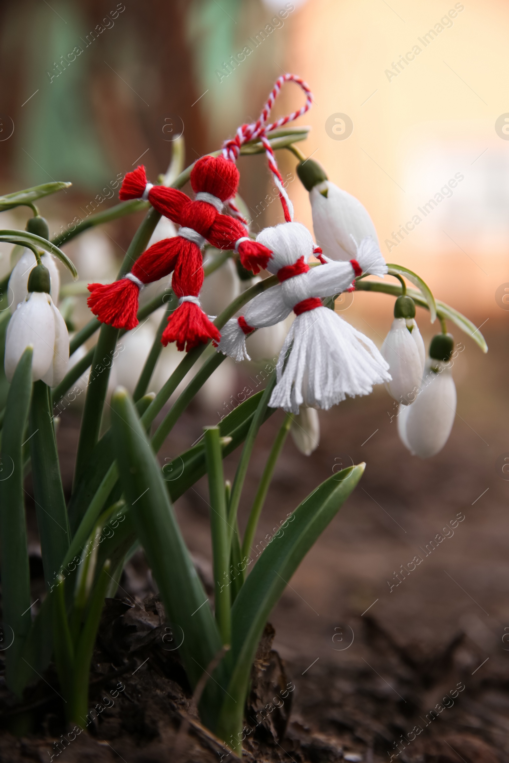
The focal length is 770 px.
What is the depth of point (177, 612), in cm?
16.8
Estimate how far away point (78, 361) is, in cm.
20.8
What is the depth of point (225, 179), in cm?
18.0
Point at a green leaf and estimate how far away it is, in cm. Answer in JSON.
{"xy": [164, 542], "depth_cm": 16.2}
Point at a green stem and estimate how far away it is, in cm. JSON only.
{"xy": [107, 355], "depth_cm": 19.6}
